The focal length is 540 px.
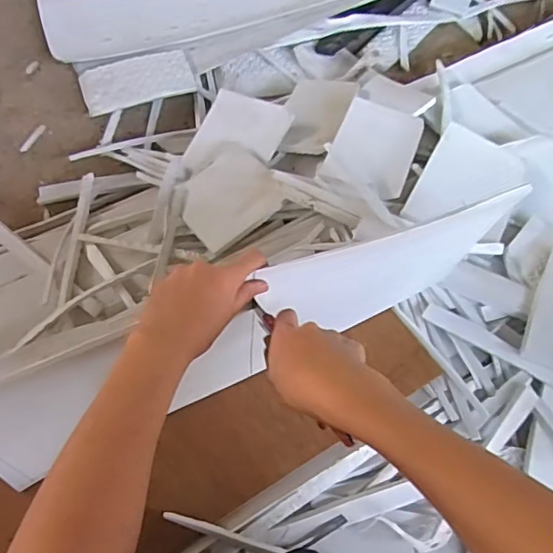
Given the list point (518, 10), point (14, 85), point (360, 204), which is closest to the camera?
point (360, 204)

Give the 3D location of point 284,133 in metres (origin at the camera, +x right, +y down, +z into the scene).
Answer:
(0.006, -0.192, 0.819)

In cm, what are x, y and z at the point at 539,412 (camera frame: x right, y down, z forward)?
(30.1, 16.3, 63.1)

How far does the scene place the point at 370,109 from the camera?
0.807m

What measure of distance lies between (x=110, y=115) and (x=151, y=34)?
0.588 ft

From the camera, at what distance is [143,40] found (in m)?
1.025

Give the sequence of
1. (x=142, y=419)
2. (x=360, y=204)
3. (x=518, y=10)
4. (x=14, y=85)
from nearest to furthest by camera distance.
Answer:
(x=142, y=419)
(x=360, y=204)
(x=14, y=85)
(x=518, y=10)

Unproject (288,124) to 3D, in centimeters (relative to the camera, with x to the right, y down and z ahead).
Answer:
(1.1, -20.4, 81.9)

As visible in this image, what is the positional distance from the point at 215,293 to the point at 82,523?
210 millimetres

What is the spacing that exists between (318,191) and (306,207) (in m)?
0.026

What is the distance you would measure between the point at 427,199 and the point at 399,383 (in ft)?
0.851

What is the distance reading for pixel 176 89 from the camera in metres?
0.985

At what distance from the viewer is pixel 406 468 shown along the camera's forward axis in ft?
0.994

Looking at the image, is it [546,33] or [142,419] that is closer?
[142,419]

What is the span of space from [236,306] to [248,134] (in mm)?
456

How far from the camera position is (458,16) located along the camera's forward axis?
1.149 metres

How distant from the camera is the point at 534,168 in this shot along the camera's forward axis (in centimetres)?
78.7

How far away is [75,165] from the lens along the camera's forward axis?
89.5cm

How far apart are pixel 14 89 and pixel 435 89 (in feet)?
2.336

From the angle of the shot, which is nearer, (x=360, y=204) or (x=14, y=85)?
(x=360, y=204)

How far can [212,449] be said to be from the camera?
0.573m

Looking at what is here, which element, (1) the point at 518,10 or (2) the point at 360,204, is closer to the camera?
(2) the point at 360,204

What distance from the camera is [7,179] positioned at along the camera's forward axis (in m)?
0.883
